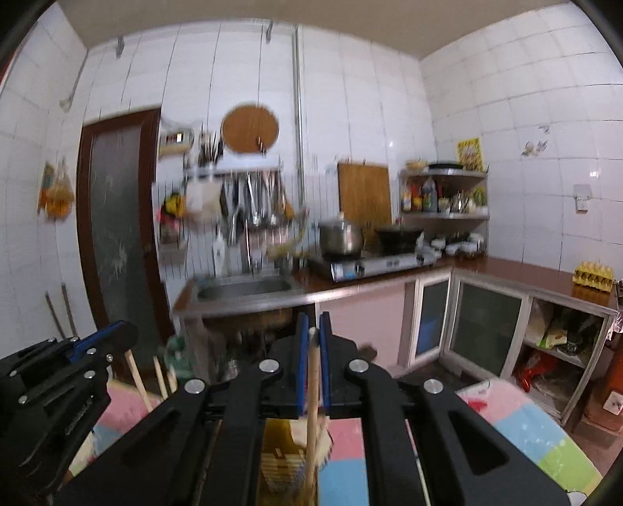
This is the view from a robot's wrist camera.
[request] Let me know the depth of the spot at pixel x=219, y=218. (in feet) Leave out the unit.
[reply] 4.4
[request] Let me know the depth of the spot at pixel x=366, y=266. (in feet) Leave out the unit.
[reply] 3.8
[request] Let me know the depth of the spot at pixel x=391, y=288. (in feet) Leave out the unit.
[reply] 4.0
[request] Let me know the depth of the spot at pixel x=247, y=224. (in feet) Leave out the unit.
[reply] 4.3
[request] Let me know the depth of the spot at pixel x=258, y=190. (in feet) Leave out the unit.
[reply] 4.5
[request] Let me know the depth of the spot at pixel x=479, y=375. (in feet) Leave out the unit.
[reply] 3.5
[request] How far away does the spot at pixel x=261, y=208 sit from the point where this was shot in feet? Leave out the unit.
[reply] 4.5
